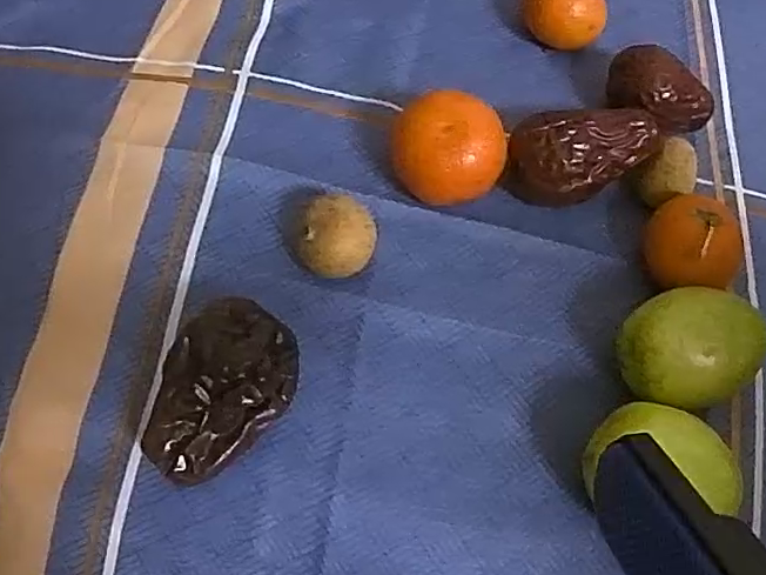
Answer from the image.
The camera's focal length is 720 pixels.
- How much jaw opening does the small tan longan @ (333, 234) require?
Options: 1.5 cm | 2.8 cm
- 2.8 cm
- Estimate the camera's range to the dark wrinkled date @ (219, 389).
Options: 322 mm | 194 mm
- 194 mm
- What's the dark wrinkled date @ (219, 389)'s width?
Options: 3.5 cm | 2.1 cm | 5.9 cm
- 3.5 cm
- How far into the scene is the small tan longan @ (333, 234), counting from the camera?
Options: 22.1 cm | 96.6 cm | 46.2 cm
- 22.1 cm
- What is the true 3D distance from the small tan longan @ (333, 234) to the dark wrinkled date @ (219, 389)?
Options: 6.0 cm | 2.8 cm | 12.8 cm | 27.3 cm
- 6.0 cm
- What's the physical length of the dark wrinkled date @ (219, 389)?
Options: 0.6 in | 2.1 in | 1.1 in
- 2.1 in
